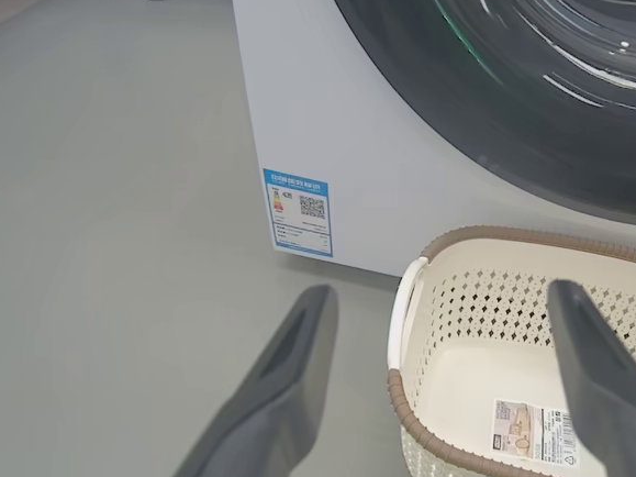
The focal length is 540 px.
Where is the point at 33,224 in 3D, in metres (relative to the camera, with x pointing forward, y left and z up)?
(0.633, 0.293, 0.016)

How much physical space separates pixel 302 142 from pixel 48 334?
297mm

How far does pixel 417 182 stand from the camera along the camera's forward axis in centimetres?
45.2

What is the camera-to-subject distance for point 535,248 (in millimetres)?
448

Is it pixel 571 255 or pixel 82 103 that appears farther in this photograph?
pixel 82 103

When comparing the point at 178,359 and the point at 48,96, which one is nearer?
the point at 178,359

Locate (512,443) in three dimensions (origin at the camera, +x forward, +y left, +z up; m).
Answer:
(0.460, -0.168, -0.180)

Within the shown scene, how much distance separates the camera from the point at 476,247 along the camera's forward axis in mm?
451

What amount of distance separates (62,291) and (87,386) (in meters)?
0.11

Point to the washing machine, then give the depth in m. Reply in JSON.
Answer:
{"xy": [344, 137], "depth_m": 0.440}

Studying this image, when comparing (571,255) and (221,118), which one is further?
(221,118)

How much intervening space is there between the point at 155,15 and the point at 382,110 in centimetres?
62.0

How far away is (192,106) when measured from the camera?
2.492 feet

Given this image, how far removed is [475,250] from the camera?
0.45 m

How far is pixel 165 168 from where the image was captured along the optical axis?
2.245ft

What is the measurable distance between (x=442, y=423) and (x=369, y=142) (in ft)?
0.82

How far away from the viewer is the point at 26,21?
86.6 cm

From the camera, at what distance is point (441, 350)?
505mm
